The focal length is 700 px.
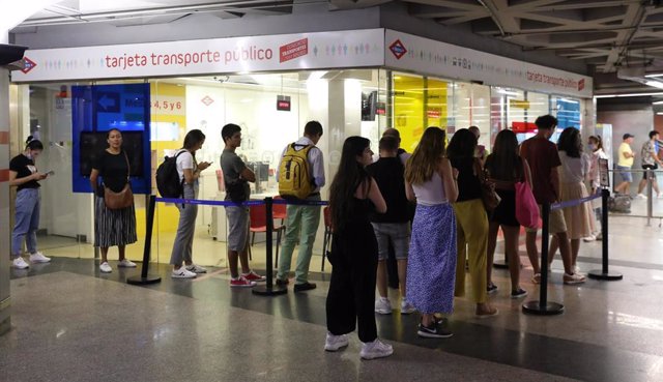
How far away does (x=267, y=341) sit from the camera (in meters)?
5.32

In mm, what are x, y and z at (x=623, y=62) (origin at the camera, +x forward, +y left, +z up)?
(13758, -5769, 2541)

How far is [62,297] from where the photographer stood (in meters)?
6.93

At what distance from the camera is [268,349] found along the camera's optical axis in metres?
5.10

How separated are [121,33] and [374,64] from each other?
3.55m

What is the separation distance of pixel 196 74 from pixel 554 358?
217 inches

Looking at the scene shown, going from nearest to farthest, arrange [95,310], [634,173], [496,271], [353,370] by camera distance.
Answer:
[353,370]
[95,310]
[496,271]
[634,173]

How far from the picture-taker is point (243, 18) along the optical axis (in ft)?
27.7

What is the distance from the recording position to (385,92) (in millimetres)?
8242

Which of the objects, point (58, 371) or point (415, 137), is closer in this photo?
point (58, 371)

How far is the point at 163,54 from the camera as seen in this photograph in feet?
28.5

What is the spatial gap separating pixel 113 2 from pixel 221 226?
3636 mm

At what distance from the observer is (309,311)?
20.6ft

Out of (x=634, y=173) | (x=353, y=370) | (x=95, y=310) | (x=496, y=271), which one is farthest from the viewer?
(x=634, y=173)

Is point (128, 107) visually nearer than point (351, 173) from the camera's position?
No

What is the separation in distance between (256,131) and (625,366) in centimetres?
592

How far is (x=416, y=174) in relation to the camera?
520cm

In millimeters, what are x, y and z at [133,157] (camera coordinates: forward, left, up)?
(8875, 2532, 423)

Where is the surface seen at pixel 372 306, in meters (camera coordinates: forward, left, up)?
(4.84, -0.28, -0.81)

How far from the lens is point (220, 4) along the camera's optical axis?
24.7 feet

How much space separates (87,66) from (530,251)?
6.02m

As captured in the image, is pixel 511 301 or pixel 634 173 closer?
pixel 511 301

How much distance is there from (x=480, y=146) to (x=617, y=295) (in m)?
2.37
